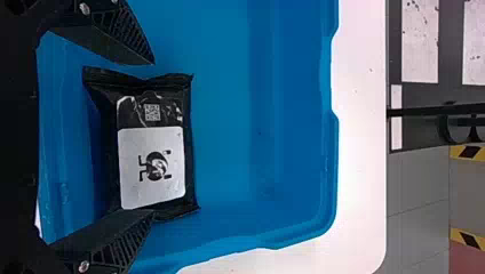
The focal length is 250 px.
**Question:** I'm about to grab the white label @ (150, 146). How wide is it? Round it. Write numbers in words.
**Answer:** Five centimetres

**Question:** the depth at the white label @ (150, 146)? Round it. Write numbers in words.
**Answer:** Twenty-one centimetres

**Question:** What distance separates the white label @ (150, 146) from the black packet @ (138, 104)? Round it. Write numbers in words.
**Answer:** Four centimetres

